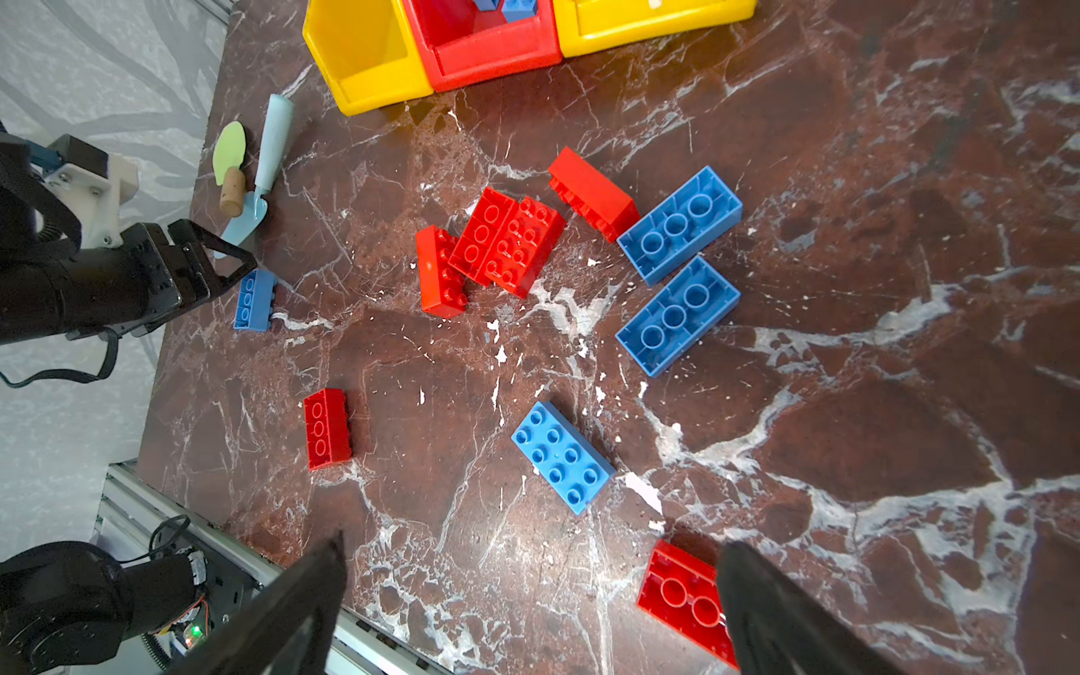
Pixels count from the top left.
If the blue brick located at [699, 212] is pushed straight away from the toy trowel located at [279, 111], which way does the blue brick located at [699, 212] slide in the image, right or left?
right

In the horizontal range covered by the toy trowel and the blue brick located at [699, 212], is the blue brick located at [699, 212] at the right or left end?
right

In a depth map where nearer surfaces are rendered brighter, which of the blue brick located at [699, 212] or the toy trowel would appear brighter?
the blue brick

